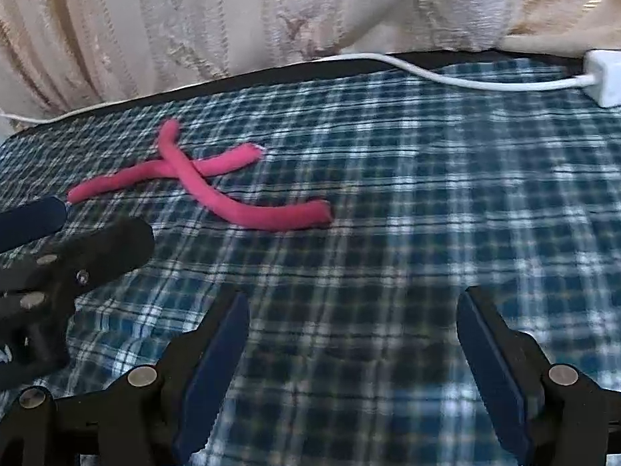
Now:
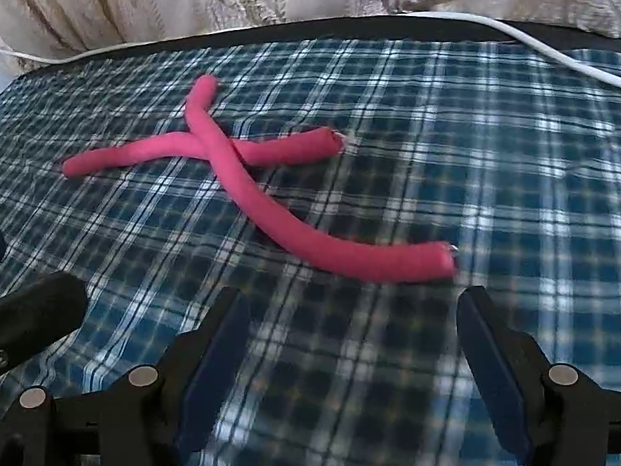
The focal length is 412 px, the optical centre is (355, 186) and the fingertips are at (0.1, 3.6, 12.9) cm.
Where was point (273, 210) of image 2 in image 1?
[222, 200]
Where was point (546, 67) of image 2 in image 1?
[418, 84]
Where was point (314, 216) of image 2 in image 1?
[246, 201]
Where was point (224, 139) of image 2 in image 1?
[187, 161]
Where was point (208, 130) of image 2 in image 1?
[175, 156]
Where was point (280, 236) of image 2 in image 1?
[223, 212]
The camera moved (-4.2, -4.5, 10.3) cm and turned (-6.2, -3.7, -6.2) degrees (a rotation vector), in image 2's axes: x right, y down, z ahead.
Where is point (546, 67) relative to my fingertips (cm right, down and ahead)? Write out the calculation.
Match in image 1: (418, 84)
Lens distortion: too large to triangulate
Depth ≈ 27.1 cm
Right of the camera ≈ 14.1 cm
Down from the camera ≈ -8.7 cm
From the fingertips = (right, down, depth) − fingertips = (14.1, -8.7, 27.1) − (0.1, 3.6, 12.9) = (14.0, -12.3, 14.2) cm
Between the fingers? no
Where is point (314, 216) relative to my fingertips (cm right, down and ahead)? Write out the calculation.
Match in image 1: (246, 201)
Lens distortion: small
Without the rotation = (246, 201) rotated by (6.2, 3.7, 6.2) degrees = (275, 146)
Shift in y = 146 − 216 = -70 px
Pixels from centre = 146 − 186 = -40 px
Depth = (focal length × move down − pixels from centre × move ahead) / shift = (412 × (-4.5) − (-40) × 10.3) / (-70) = (-1854 − (-412)) / (-70) = -1442 / (-70) = 20.6 cm
Right of the camera = (x − centre x) × depth / focal length = (314 − 355) × 20.6 / 412 = -2.1 cm
Down from the camera = (y − centre y) × depth / focal length = (216 − 186) × 20.6 / 412 = 1.5 cm
From the fingertips = (right, down, depth) − fingertips = (-2.1, 1.5, 20.6) − (0.1, 3.6, 12.9) = (-2.2, -2.1, 7.7) cm
Between the fingers? no
